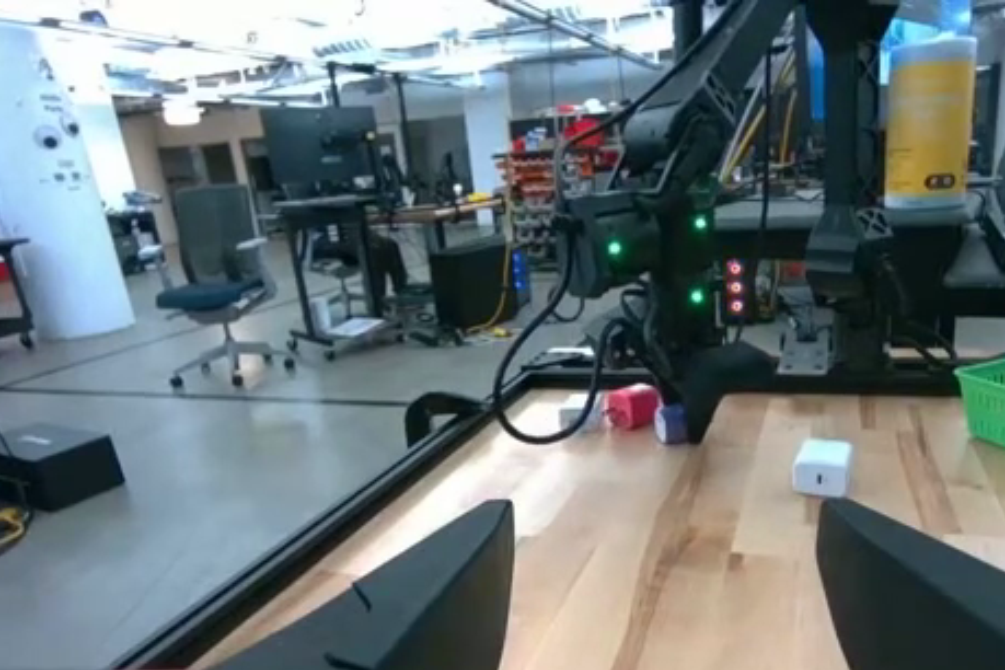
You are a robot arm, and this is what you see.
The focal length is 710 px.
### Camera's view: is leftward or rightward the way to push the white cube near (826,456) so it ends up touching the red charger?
leftward

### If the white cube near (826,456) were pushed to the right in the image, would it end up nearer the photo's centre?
no

